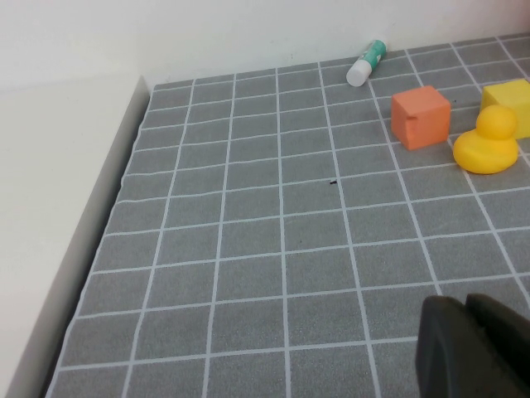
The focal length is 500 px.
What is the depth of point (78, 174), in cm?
50.2
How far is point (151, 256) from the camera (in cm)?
40.9
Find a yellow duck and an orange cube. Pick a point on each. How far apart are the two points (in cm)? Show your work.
Yellow duck: at (486, 149), depth: about 40.6 cm
Orange cube: at (420, 109), depth: about 43.6 cm
Offset in the image plane: about 5.8 cm
Depth offset = 43.6 - 40.6 = 3.0 cm
Total distance = sqrt(offset in the image plane^2 + depth offset^2) = sqrt(5.8^2 + 3.0^2) = 6.5 cm
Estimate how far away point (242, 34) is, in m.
0.618
